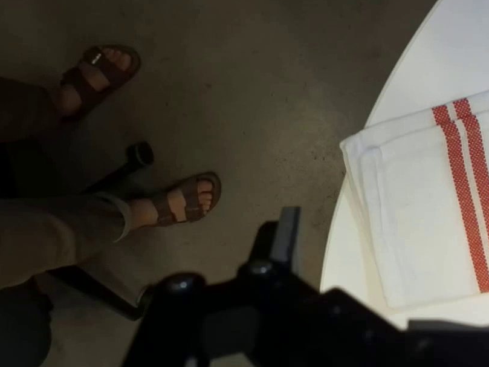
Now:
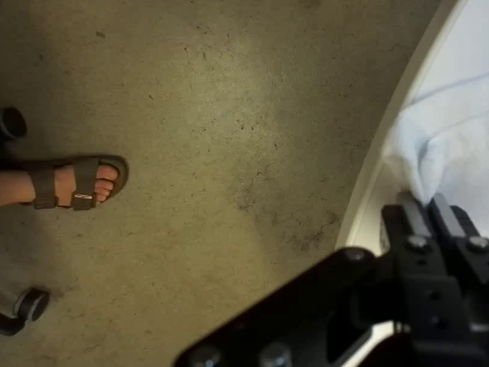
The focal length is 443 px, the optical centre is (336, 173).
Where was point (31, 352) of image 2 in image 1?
hidden
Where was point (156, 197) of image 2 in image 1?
[245, 214]
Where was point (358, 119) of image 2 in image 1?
hidden
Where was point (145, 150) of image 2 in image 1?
[239, 176]
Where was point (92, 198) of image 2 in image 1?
[199, 208]
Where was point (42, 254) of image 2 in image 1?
[158, 257]
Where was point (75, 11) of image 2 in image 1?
[192, 68]
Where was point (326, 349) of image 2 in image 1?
on the gripper
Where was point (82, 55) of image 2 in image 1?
[195, 101]
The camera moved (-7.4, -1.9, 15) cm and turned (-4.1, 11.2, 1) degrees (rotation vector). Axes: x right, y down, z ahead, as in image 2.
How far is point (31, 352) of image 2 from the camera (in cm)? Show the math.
Same point in image 1: hidden, so can't triangulate
Depth ~ 110.2 cm
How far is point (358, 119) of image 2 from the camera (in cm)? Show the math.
Same point in image 1: hidden, so can't triangulate
Depth ~ 93.4 cm
